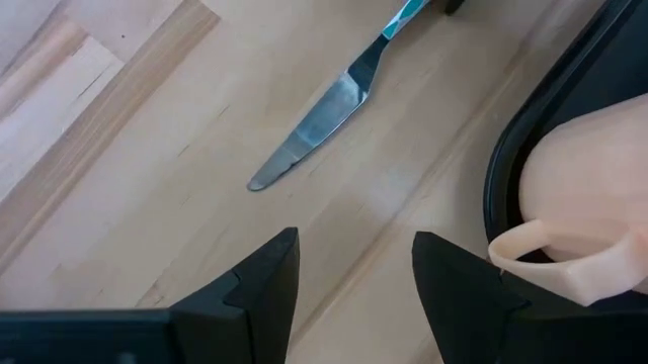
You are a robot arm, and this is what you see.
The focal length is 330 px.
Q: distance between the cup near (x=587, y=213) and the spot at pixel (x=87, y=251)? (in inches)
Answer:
9.3 in.
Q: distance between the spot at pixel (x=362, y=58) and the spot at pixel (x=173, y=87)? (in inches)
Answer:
4.2 in.
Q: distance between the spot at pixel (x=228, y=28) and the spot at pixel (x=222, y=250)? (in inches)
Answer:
4.8 in.
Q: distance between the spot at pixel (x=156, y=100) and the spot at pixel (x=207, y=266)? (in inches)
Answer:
3.7 in.
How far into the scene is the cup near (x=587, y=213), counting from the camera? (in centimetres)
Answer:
12.7 cm.
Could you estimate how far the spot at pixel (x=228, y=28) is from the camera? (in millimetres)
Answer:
181 mm.
